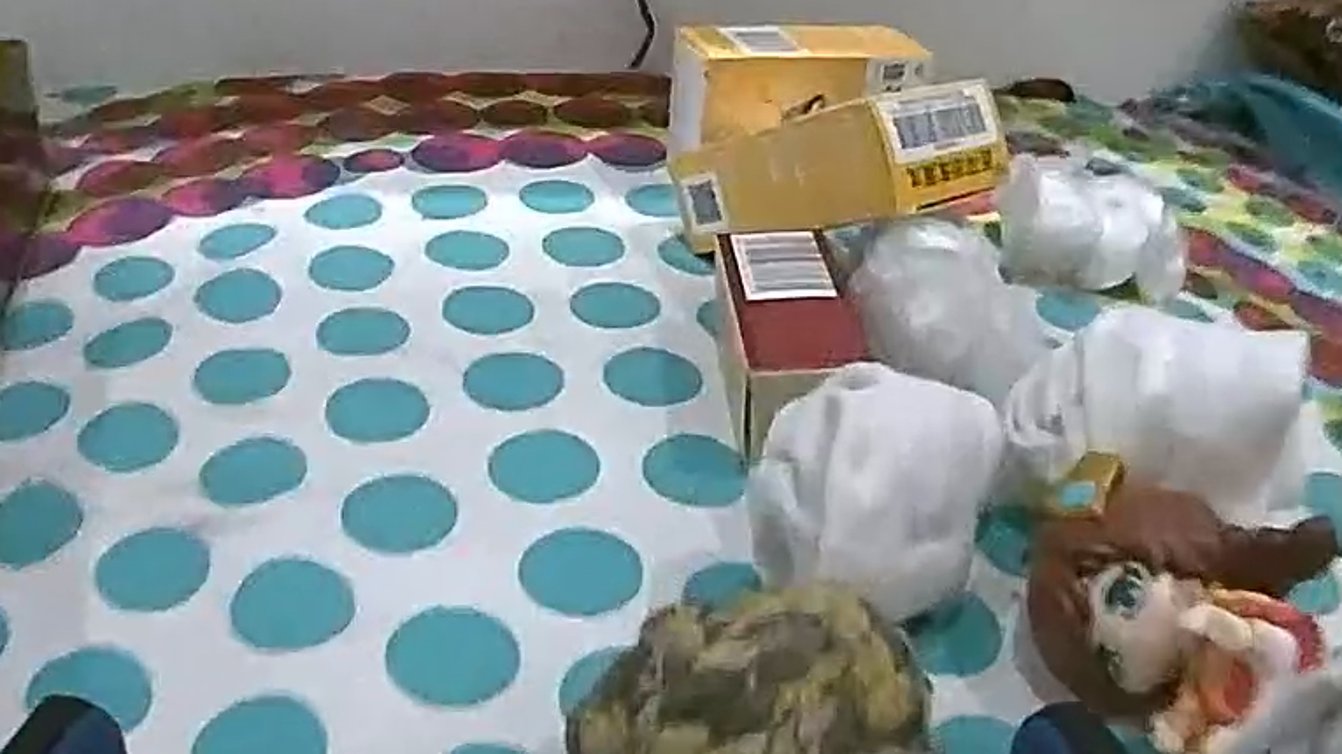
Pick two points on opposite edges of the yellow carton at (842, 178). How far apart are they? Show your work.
Physical size ≈ 2.9 cm
Opposite edges: (825, 108), (853, 221)
Size in pixels = √((853 - 825)² + (221 - 108)²) = 116 px
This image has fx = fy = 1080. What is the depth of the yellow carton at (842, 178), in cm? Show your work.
Depth = focal length × physical size / size in pixels = 1080 × 2.9 / 116 = 27.0 cm
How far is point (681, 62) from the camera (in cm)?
34.0
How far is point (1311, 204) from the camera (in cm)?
39.6
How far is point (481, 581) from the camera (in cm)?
21.1
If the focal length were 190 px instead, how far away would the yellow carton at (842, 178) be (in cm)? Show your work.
Depth = focal length × physical size / size in pixels = 190 × 2.9 / 116 = 4.8 cm
